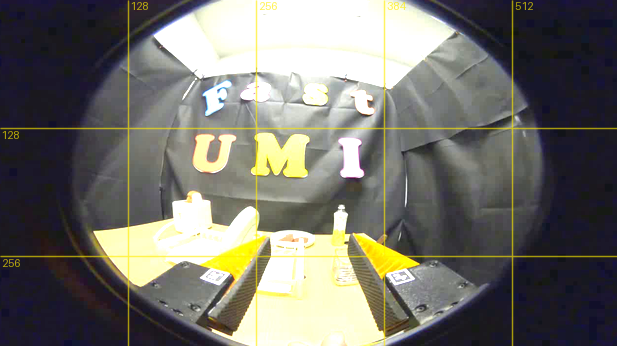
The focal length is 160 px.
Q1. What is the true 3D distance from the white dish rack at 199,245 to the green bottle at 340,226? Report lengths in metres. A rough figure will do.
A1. 0.59 metres

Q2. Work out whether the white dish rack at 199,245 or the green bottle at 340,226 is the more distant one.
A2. the green bottle

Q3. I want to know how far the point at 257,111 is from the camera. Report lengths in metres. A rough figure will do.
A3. 1.03 metres

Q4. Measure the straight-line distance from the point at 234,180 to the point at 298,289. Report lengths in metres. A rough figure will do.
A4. 0.87 metres

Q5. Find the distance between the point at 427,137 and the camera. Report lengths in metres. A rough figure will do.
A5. 0.80 metres

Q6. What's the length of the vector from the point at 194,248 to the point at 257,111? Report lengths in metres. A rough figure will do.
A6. 1.04 metres

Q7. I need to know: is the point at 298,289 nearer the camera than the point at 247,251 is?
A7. no

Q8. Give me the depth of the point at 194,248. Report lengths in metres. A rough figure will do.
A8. 0.39 metres

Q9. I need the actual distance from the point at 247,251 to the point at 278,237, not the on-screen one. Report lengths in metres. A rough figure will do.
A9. 0.66 metres

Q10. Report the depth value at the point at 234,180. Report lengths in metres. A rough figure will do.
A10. 0.93 metres

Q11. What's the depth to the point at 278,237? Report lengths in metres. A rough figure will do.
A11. 0.69 metres

